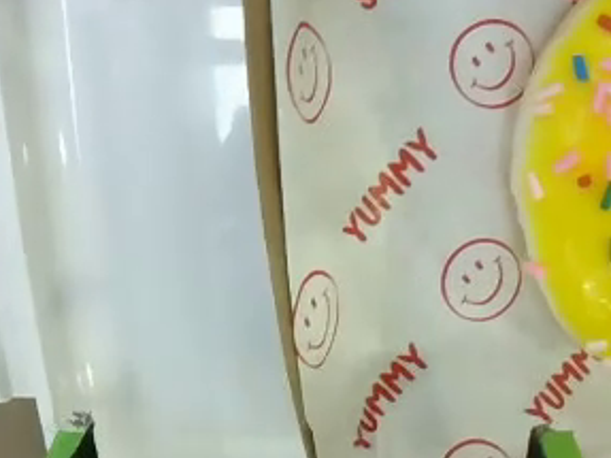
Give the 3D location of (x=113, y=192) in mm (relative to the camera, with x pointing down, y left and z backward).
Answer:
(-7, 39, -155)

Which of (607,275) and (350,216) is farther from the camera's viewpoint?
(350,216)

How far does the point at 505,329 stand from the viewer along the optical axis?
16.2 cm

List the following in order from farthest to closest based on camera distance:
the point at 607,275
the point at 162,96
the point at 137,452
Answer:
the point at 137,452
the point at 162,96
the point at 607,275

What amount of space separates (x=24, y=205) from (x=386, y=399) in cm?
8.5

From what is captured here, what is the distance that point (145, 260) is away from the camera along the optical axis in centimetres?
16.0

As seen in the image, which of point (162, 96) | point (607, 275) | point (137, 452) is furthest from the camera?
point (137, 452)

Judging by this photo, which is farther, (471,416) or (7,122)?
(471,416)

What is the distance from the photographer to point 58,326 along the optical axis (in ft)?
0.503

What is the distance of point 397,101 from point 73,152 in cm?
6.6

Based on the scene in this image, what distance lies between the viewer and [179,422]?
17.1cm

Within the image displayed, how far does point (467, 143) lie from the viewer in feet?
0.497

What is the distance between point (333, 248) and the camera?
0.153m

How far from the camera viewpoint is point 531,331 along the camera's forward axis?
0.530ft

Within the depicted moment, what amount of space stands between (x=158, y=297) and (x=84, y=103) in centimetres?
4.4

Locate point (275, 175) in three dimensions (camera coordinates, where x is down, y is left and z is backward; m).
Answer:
(-0.009, 0.005, -0.133)

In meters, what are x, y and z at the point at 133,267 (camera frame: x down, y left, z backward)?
(0.008, 0.036, -0.160)

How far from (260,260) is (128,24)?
0.055m

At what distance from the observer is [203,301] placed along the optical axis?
0.163m

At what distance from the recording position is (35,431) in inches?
7.07

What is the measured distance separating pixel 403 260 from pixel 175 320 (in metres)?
0.050

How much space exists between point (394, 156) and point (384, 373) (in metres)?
0.046

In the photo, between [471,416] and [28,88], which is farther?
[471,416]
